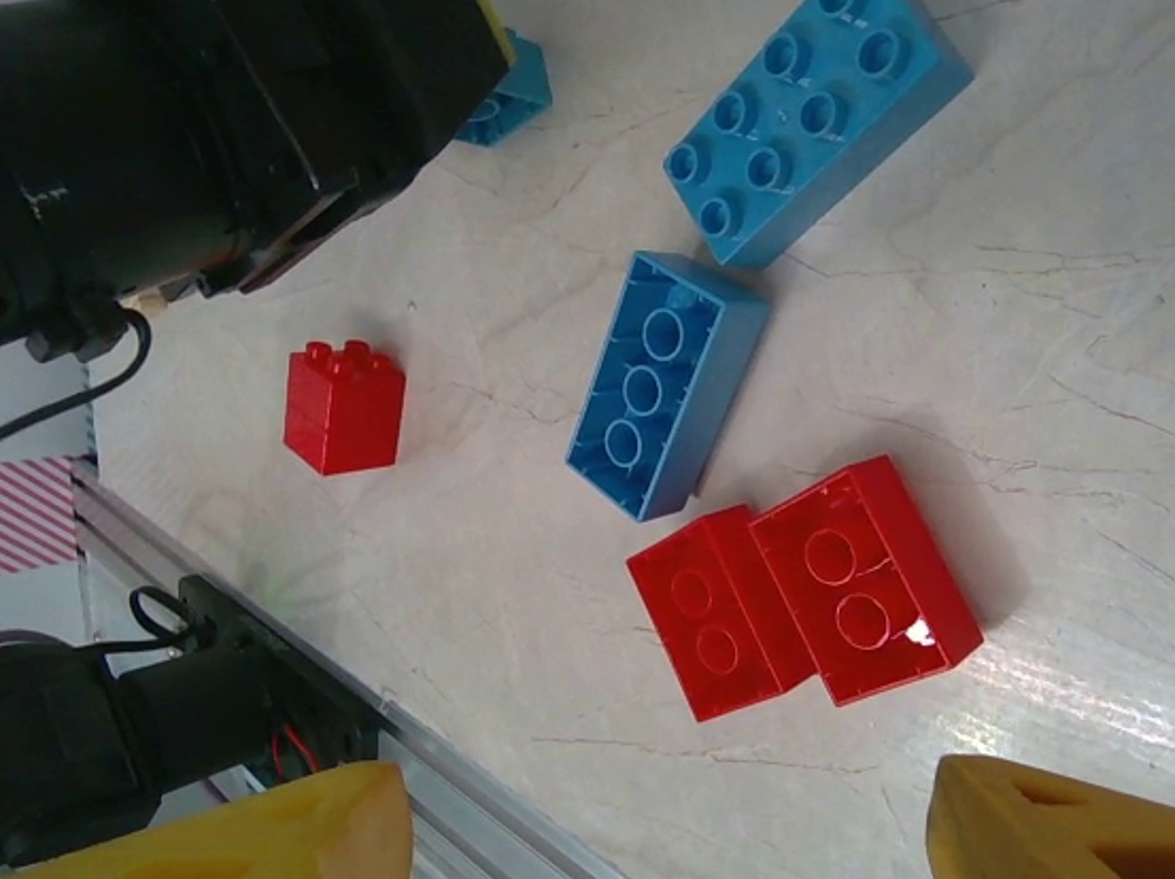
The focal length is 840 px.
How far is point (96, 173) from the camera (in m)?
0.152
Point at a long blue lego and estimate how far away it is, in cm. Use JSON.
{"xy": [859, 69], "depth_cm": 16.5}
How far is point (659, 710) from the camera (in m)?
0.263
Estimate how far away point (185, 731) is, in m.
0.389
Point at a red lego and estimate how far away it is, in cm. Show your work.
Location: (345, 398)
Edge pixels: (340, 471), (349, 342)
Size in pixels = sqrt((349 - 340)^2 + (471 - 342)^2) = 129 px
Actual size ≈ 5.0 cm
Distance = focal length * actual size / size in pixels = 840 * 5.0 / 129 = 32.6 cm
